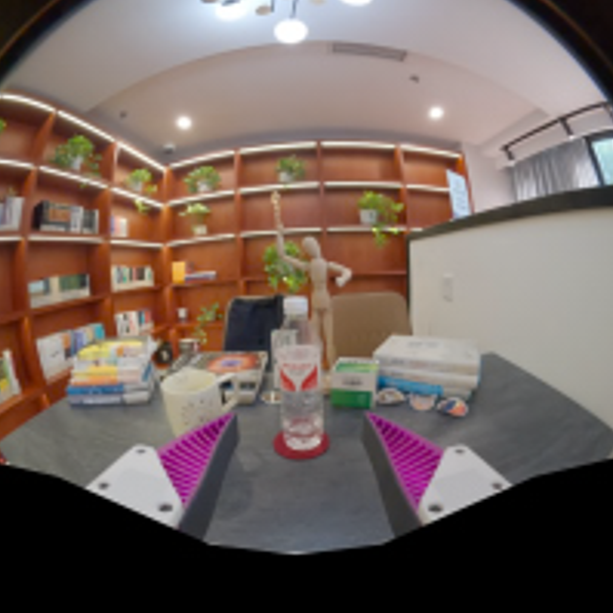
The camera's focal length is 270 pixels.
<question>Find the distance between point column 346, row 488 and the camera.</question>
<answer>Its depth is about 27.8 cm.</answer>
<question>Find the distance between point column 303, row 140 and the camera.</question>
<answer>Its depth is about 224.5 cm.</answer>
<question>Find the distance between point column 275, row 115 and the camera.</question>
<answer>Its depth is about 191.3 cm.</answer>
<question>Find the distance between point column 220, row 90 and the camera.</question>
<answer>Its depth is about 142.9 cm.</answer>
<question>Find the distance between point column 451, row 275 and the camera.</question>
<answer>Its depth is about 93.6 cm.</answer>
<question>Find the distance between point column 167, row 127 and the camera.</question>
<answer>Its depth is about 175.9 cm.</answer>
